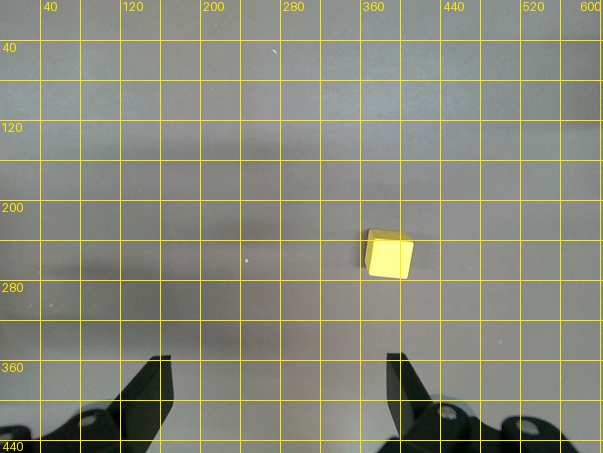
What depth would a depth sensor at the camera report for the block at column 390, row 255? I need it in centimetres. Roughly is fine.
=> 46
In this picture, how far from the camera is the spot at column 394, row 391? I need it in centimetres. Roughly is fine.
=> 14
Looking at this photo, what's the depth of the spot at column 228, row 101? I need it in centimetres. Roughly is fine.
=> 46
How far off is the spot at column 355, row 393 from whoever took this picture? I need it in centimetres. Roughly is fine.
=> 57
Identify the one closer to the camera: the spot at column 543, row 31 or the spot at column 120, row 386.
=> spot at column 543, row 31
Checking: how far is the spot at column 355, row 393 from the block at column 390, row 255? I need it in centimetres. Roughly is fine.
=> 25
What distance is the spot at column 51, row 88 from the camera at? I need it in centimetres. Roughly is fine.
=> 46
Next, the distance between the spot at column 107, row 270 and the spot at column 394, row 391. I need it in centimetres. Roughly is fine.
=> 51
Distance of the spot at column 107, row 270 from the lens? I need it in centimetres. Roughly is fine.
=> 53
